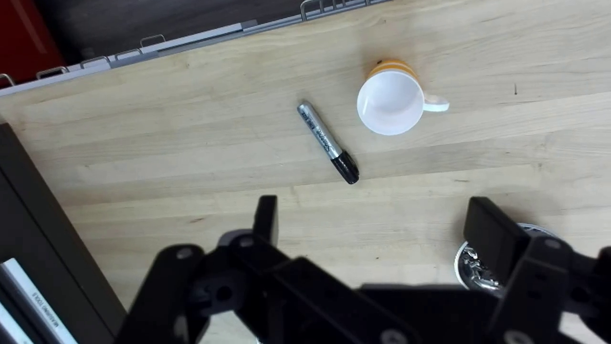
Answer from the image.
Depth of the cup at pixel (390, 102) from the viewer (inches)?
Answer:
Around 15 in.
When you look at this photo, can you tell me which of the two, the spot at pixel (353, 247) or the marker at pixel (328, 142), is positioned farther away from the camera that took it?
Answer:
The spot at pixel (353, 247).
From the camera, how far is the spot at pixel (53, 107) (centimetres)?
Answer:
Around 61 cm.
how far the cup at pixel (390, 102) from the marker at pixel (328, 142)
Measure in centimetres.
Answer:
Around 13 cm.
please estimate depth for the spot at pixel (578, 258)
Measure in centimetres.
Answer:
Around 11 cm.
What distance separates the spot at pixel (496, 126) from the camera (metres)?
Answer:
Around 0.45 m.
